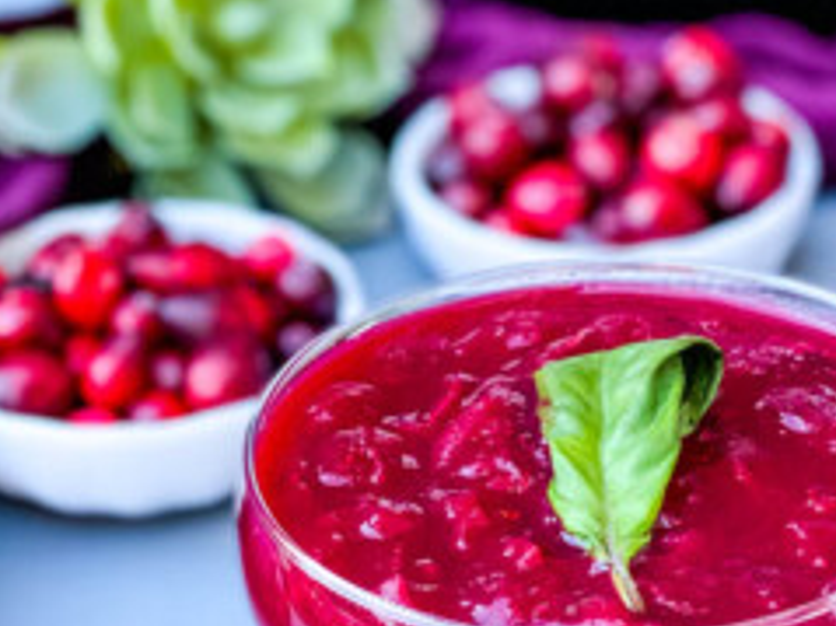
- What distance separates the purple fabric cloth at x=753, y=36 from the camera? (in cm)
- 89.5 cm
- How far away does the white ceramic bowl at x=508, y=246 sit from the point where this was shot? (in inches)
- 32.1 in
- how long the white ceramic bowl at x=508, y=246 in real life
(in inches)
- 3.2 in
